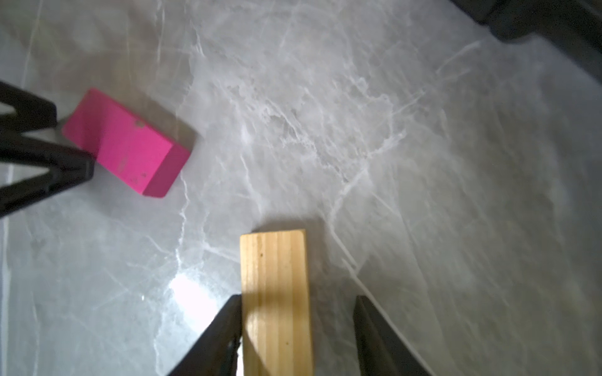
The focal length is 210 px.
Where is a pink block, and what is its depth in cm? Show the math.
Location: (130, 148)
Endpoints: (74, 111), (174, 179)
Apparent size = √((174 - 74)² + (179 - 111)²) = 121 px
Real size ≈ 6.1 cm
Depth = focal length × real size / apparent size = 210 × 6.1 / 121 = 10.6 cm
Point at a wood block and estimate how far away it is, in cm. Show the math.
Location: (277, 319)
Endpoints: (242, 306), (309, 302)
Apparent size = √((309 - 242)² + (306 - 302)²) = 67 px
Real size ≈ 2.8 cm
Depth = focal length × real size / apparent size = 210 × 2.8 / 67 = 8.8 cm
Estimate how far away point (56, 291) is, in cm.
11.5
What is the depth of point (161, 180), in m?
0.107
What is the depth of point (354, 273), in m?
0.101
